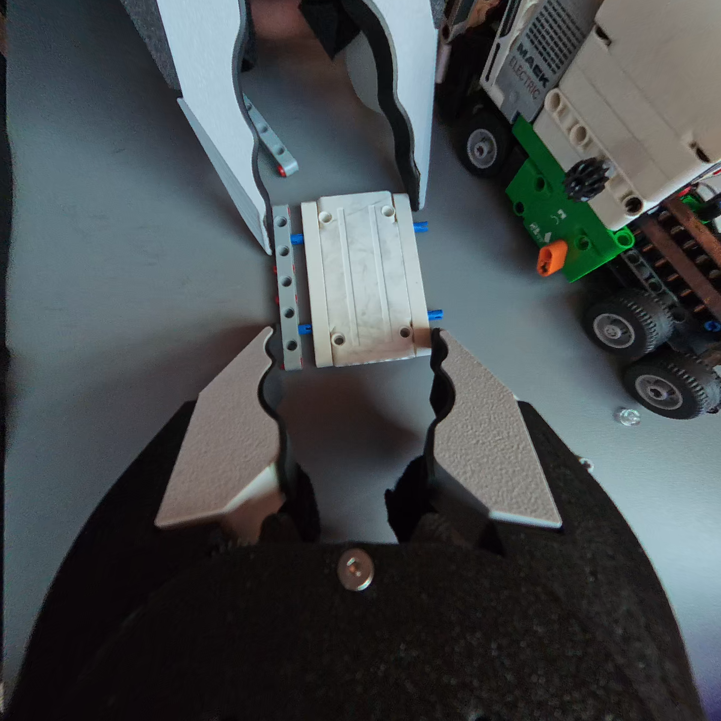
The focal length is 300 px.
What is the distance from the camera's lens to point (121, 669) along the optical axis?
1.57 inches

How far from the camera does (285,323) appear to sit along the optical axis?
14.9 cm

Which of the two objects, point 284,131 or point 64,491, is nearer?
point 64,491

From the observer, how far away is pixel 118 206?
0.530 feet

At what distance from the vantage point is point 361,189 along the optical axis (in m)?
0.166

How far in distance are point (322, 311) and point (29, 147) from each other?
7.41 inches

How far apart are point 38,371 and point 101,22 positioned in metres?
0.209

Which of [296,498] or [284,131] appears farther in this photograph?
[284,131]

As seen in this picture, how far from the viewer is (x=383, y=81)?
12.5 cm

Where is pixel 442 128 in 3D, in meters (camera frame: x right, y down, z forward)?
(0.047, -0.132, 0.173)

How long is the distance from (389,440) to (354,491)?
0.094ft

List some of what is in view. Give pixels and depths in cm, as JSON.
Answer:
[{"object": "toy truck", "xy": [608, 128], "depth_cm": 10.1}, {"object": "grey beam", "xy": [287, 288], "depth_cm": 15.1}, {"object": "white panel", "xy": [362, 279], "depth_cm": 15.2}]

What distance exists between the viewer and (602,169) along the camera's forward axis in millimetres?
101

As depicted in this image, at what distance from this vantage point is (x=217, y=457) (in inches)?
2.87

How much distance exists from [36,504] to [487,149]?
10.67 inches

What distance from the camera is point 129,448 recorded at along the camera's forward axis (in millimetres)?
142

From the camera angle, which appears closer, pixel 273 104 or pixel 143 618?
pixel 143 618

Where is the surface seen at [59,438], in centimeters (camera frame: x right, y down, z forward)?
(-14.2, 3.6, 14.2)
